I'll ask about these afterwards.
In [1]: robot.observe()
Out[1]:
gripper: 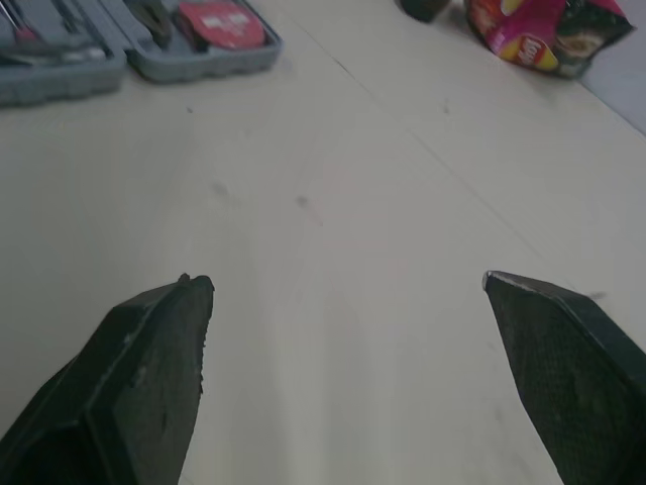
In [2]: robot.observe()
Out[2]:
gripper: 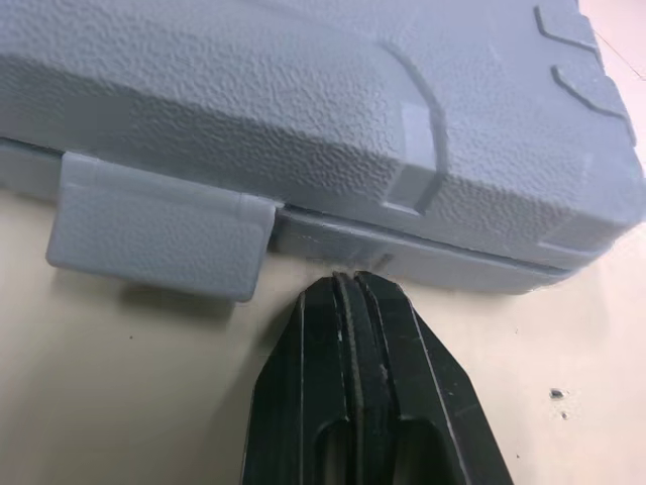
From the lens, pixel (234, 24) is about 6 cm away.
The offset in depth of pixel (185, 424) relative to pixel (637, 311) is -4 cm.
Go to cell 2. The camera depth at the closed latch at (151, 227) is 7 cm.
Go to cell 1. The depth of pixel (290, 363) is 19 cm.
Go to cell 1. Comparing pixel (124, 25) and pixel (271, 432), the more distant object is pixel (124, 25).
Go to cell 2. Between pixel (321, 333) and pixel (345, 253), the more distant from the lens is pixel (345, 253).
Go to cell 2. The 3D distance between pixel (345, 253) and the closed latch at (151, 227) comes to 4 cm.
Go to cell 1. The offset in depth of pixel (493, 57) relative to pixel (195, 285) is 42 cm.
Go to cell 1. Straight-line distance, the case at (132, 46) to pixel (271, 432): 25 cm.
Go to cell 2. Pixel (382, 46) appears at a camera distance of 7 cm.
